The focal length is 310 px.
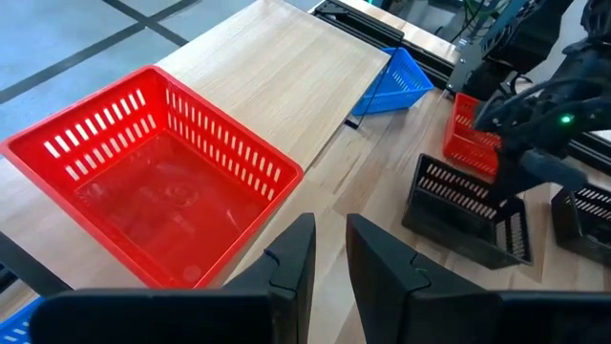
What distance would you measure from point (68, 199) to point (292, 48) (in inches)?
11.38

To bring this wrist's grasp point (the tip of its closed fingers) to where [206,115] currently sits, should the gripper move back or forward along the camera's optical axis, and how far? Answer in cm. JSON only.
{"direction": "forward", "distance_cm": 12.3}

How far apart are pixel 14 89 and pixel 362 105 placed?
1764mm

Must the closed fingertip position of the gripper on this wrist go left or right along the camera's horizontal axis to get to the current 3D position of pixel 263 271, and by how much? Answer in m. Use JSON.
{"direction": "left", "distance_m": 0.019}

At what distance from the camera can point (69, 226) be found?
0.22m

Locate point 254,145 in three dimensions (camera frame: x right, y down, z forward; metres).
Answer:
(-0.038, -0.021, 0.220)

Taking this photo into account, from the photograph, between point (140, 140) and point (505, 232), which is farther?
point (505, 232)

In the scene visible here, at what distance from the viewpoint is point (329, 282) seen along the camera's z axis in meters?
0.38

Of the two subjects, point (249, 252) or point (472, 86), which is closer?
point (249, 252)

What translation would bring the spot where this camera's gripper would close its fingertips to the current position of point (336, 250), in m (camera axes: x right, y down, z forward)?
(0.027, 0.080, 0.294)

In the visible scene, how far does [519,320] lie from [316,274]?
363 mm

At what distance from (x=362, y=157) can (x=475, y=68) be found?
35.6 cm

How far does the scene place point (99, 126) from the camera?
8.82 inches

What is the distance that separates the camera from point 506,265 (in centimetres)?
39.9

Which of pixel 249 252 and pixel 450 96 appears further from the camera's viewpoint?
pixel 450 96

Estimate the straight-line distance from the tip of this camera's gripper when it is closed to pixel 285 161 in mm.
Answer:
108

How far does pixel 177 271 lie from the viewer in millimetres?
213

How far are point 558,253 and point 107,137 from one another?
602 millimetres

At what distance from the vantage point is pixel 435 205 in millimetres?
455

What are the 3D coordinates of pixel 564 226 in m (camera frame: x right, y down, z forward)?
(0.394, 0.080, 0.468)

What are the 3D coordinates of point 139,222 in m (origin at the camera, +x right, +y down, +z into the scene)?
(-0.123, 0.035, 0.226)

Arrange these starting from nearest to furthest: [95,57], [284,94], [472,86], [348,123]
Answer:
1. [284,94]
2. [348,123]
3. [472,86]
4. [95,57]

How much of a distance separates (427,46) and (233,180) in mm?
636

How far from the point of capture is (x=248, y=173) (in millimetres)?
245

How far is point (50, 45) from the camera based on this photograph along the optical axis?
1.64m

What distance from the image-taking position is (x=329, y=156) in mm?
486

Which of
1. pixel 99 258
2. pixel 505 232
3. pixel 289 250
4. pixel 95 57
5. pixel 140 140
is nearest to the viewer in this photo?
pixel 289 250
